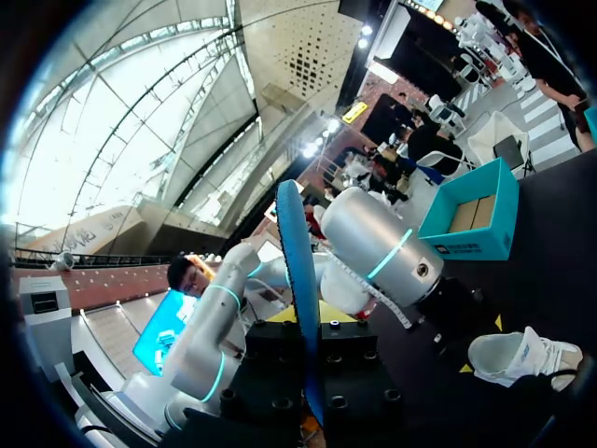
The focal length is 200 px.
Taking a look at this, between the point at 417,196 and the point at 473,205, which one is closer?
the point at 473,205

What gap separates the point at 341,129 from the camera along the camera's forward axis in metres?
5.978

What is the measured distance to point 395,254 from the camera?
0.770 ft

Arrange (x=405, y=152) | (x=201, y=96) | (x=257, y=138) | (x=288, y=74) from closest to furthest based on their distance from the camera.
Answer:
(x=405, y=152), (x=201, y=96), (x=288, y=74), (x=257, y=138)

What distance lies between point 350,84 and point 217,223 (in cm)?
664.9

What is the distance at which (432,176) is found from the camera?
8.556ft

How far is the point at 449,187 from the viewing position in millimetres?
680

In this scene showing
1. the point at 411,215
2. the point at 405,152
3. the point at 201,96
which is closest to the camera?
the point at 405,152

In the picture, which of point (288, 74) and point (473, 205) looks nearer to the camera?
point (473, 205)

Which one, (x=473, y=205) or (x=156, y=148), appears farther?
(x=156, y=148)

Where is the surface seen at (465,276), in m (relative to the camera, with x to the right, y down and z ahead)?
(0.486, 0.150, 0.474)

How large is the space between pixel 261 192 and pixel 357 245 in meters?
7.421

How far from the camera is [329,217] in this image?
27.7 centimetres

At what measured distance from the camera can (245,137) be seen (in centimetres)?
572.3

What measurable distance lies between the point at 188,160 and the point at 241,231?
3.590 m

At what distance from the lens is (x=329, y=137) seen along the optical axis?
20.559 ft

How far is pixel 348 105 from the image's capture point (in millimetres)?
5624

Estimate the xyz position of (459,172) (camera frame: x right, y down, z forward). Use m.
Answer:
(1.632, -0.637, 1.664)

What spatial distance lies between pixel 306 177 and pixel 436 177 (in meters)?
5.007

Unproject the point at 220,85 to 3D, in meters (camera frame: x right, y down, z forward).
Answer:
(-2.506, -3.946, 3.866)

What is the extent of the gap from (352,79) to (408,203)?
4.621m

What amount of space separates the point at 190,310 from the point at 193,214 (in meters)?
5.070

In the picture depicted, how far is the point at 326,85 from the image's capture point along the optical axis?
4.983 m
